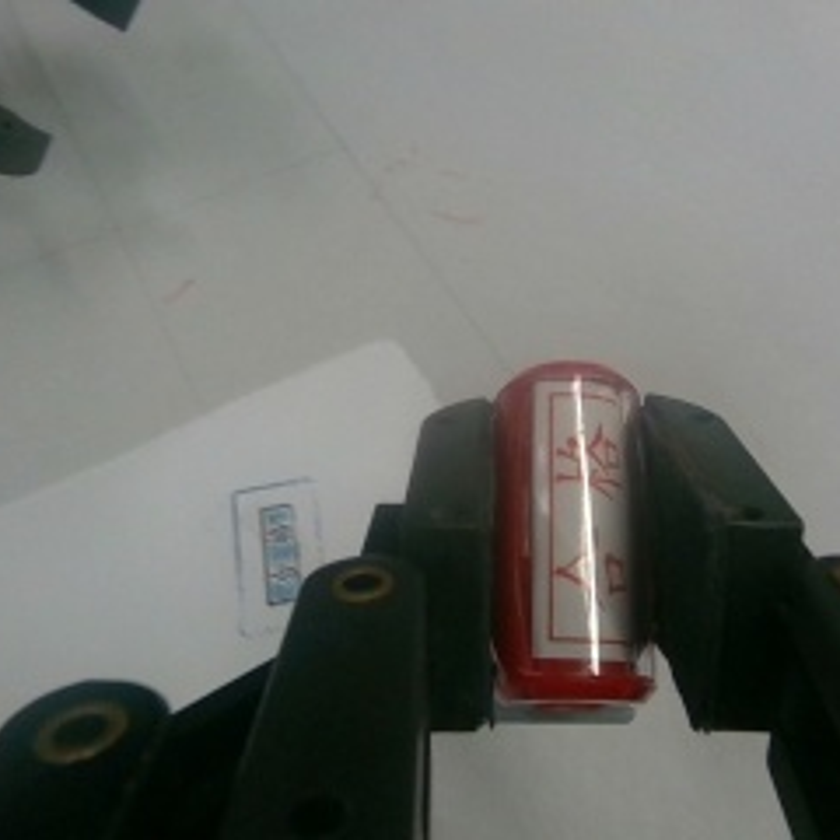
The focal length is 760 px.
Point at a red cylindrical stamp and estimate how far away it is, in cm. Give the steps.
Pixel: (568, 565)
Opposite edges: (559, 365), (576, 708)
Span in pixels = √((576 − 559)² + (708 − 365)²) = 343 px
True span ≈ 4.1 cm
Distance from the camera = focal length × true span / span in pixels = 760 × 4.1 / 343 = 9.1 cm
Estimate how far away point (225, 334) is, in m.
0.256
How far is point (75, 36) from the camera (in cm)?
33.7
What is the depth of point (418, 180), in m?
0.297
